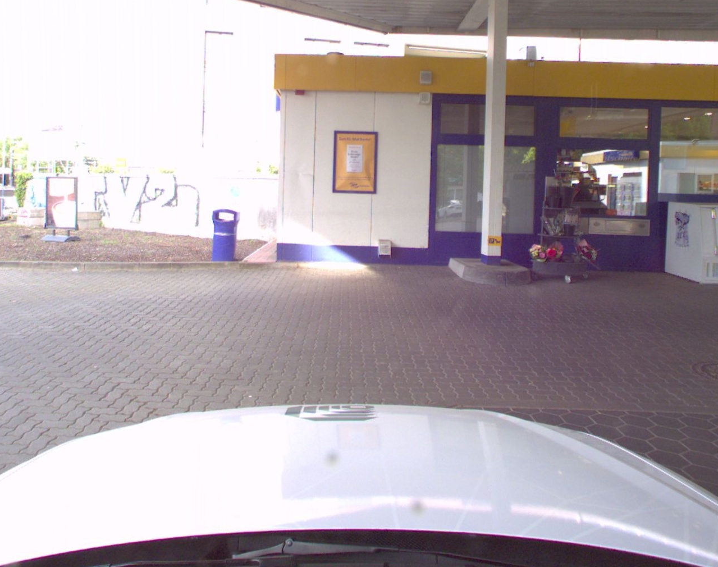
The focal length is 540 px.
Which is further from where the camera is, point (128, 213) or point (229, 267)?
point (128, 213)

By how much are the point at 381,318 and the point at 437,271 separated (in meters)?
2.92

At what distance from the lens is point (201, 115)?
123 ft

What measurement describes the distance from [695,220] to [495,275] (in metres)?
3.42

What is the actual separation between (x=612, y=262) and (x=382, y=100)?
15.6 ft

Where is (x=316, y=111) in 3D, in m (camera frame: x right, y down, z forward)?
(-0.74, -2.90, 9.00)

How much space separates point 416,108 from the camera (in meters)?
9.05

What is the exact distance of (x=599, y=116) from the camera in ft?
33.3

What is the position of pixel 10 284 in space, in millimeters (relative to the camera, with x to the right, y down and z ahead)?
(-5395, 29, 8167)

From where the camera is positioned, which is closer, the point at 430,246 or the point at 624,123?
the point at 430,246

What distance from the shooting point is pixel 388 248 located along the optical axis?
9282 millimetres

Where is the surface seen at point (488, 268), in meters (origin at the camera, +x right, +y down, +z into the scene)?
(1.87, -0.25, 8.23)

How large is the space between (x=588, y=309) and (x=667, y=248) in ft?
11.9

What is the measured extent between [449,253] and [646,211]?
3423 mm

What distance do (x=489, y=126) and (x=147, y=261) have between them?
6.16 meters

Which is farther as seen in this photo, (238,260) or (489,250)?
(238,260)

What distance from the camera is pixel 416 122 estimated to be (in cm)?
912

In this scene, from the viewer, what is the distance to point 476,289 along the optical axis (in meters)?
7.74

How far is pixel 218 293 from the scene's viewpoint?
733 cm

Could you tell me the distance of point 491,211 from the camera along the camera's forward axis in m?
8.48

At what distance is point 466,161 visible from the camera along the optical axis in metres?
9.34

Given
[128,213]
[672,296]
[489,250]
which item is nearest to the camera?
[672,296]

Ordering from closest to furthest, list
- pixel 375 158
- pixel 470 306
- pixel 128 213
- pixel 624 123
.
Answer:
pixel 470 306
pixel 375 158
pixel 624 123
pixel 128 213
